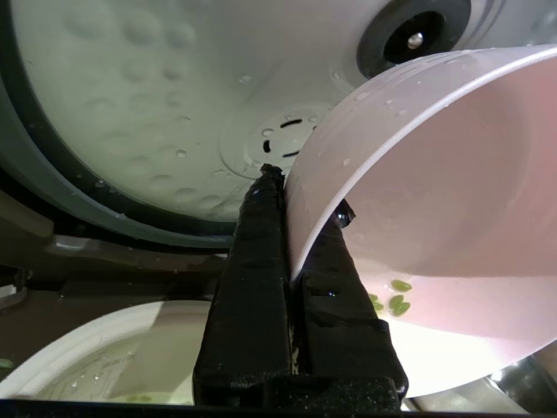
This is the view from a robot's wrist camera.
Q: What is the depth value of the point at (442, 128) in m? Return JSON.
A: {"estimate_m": 0.15}
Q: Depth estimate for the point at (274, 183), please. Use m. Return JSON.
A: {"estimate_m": 0.13}
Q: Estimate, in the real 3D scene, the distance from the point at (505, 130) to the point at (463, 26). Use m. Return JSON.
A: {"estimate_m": 0.16}
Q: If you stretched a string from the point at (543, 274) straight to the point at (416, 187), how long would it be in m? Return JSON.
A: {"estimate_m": 0.06}
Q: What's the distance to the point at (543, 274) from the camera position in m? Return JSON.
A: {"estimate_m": 0.16}
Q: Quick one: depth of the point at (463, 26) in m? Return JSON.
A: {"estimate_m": 0.27}
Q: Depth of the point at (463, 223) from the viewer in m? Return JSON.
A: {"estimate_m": 0.17}
